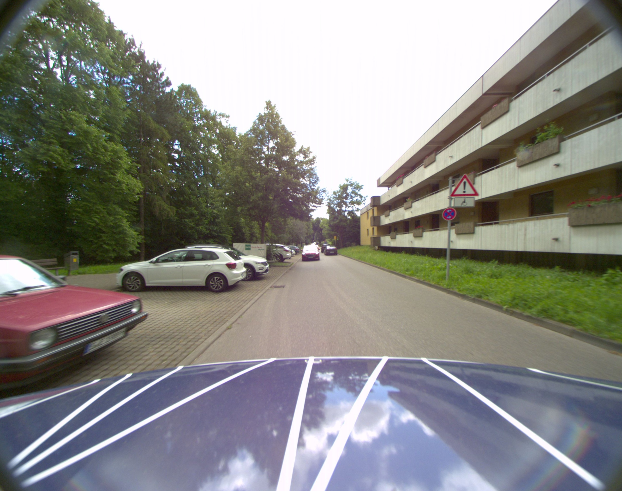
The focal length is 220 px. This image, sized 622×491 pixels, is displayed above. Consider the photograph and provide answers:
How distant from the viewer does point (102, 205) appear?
16219 millimetres

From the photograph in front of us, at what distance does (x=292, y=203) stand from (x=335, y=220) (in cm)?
2917

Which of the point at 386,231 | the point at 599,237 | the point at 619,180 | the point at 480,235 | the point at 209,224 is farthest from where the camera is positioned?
the point at 386,231

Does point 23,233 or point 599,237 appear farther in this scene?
point 23,233

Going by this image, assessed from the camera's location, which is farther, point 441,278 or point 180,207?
point 180,207

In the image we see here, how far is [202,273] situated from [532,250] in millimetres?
12667

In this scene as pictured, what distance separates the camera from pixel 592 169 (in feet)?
22.9

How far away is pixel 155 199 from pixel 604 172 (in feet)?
89.2

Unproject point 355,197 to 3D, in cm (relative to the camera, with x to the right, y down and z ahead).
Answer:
(976, -1119, 4860)

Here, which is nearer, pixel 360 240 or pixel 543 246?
pixel 543 246

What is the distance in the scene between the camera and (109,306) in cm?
314

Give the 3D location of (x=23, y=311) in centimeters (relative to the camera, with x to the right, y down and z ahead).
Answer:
(-351, 77, 266)

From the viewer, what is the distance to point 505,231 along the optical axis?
1018 cm

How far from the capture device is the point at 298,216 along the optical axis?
16651 mm

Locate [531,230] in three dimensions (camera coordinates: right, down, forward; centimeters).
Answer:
(899, -72, 895)

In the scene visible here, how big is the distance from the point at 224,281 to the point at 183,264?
4.85ft

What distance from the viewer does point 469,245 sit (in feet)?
41.1

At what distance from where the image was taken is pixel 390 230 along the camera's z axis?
3032 centimetres

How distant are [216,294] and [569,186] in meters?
14.2

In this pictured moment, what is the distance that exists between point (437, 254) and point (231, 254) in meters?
17.4

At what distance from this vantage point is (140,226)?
20.2 metres

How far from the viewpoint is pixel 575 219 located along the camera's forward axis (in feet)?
24.2

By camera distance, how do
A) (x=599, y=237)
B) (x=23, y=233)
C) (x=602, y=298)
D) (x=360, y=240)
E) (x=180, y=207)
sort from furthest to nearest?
(x=360, y=240) > (x=180, y=207) > (x=23, y=233) > (x=599, y=237) > (x=602, y=298)
